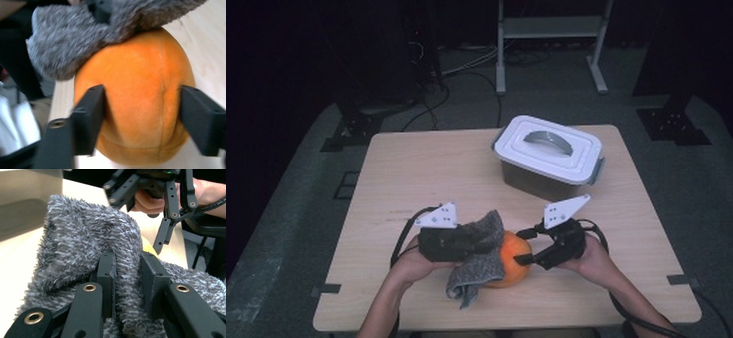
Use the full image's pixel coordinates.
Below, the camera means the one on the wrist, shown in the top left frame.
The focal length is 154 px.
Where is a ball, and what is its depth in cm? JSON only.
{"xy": [136, 70], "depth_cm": 9.1}
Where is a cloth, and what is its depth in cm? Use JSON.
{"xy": [65, 39], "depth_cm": 11.8}
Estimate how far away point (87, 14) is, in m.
0.12
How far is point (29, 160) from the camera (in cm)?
6.4
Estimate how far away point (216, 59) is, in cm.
25.2
